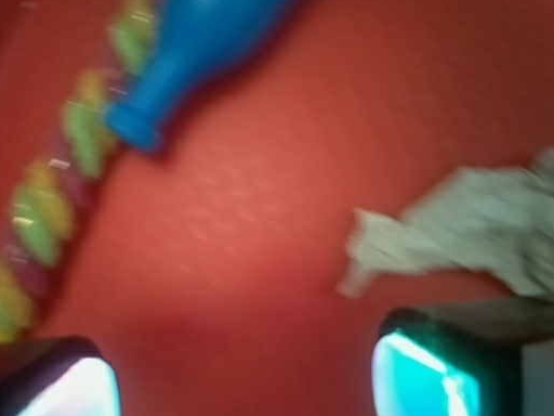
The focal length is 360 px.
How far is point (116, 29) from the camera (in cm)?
10.3
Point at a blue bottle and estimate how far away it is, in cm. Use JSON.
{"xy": [220, 12], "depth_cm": 9.2}
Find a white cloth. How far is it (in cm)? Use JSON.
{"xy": [532, 226], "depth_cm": 9.7}
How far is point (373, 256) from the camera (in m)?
0.109
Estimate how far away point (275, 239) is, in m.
0.114
